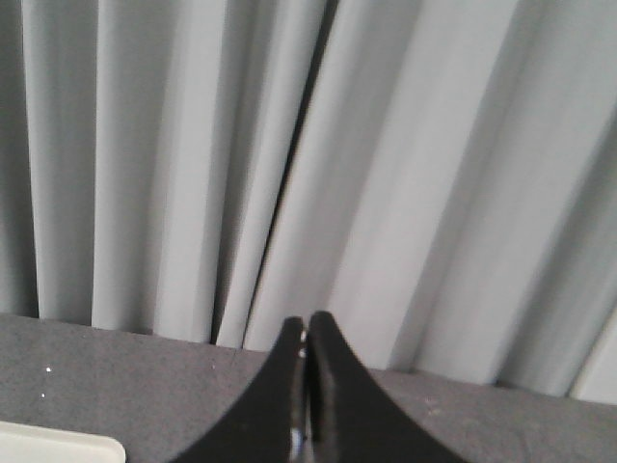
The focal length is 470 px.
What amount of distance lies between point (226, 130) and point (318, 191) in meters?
0.147

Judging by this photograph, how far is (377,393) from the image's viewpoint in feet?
0.257

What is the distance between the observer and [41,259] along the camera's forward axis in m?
0.712

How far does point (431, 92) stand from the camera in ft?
1.958

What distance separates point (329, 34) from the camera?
1.895 feet

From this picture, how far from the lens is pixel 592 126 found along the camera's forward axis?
0.595 metres

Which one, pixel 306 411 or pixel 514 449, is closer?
pixel 306 411

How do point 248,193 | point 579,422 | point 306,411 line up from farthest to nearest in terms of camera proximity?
point 579,422
point 248,193
point 306,411

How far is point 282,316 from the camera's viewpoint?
739mm

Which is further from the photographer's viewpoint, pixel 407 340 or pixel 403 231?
pixel 407 340

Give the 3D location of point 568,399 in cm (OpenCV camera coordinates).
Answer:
(42.3, 28.9, 77.0)

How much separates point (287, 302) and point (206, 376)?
0.157m

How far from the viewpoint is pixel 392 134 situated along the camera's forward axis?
634 millimetres

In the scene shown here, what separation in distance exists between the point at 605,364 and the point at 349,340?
398 mm

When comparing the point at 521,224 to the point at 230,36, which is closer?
the point at 230,36

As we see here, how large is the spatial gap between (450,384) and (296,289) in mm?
293

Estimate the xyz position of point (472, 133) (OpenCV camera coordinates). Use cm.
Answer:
(21.0, -10.9, 59.9)

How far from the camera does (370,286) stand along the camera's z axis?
0.725m

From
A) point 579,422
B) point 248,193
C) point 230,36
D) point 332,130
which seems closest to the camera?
point 230,36

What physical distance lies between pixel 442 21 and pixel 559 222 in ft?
1.021

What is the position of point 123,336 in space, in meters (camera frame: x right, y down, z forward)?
(-0.281, 0.179, 0.738)

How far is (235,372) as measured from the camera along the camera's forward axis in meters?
0.706

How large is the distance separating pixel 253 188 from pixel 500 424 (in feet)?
1.633
